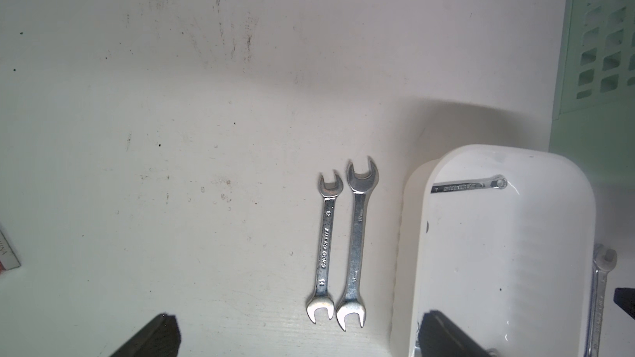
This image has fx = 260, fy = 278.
How big is the sideways gap from the hand to the small silver wrench at pixel column 604, row 256, and which way?
356 mm to the right
100 mm forward along the gripper axis — would that still leave it short of the small silver wrench at pixel column 604, row 256?
yes
